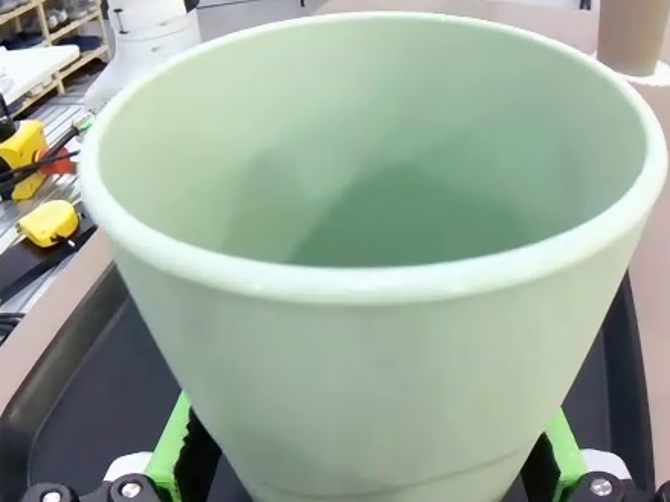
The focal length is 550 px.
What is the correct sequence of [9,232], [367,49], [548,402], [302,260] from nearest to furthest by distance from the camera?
[548,402]
[367,49]
[302,260]
[9,232]

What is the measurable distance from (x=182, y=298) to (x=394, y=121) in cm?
6.8

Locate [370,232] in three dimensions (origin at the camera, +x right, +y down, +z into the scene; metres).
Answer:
(0.008, -0.004, 0.129)

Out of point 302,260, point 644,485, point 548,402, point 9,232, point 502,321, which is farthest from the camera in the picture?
point 9,232

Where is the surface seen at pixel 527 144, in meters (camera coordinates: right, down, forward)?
(0.036, -0.020, 0.099)

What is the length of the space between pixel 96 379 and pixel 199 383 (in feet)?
0.638

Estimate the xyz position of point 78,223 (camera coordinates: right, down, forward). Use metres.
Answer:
(-0.279, -0.029, 0.560)

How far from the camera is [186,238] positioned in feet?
0.341

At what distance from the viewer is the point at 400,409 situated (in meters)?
0.066

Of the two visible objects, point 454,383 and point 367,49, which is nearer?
point 454,383

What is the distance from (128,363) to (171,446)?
15.5cm

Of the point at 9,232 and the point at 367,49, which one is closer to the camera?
the point at 367,49

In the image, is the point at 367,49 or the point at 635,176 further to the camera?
the point at 367,49

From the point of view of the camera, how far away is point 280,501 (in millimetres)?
97

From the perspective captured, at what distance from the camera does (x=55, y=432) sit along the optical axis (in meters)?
0.219

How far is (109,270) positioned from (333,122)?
21.0 centimetres

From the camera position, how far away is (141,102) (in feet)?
0.284

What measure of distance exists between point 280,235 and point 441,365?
0.232ft

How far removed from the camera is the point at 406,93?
0.357ft

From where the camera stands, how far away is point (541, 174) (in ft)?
0.323

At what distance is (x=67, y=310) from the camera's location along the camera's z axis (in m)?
0.276

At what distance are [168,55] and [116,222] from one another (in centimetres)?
63.1

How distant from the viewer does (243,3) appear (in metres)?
3.854
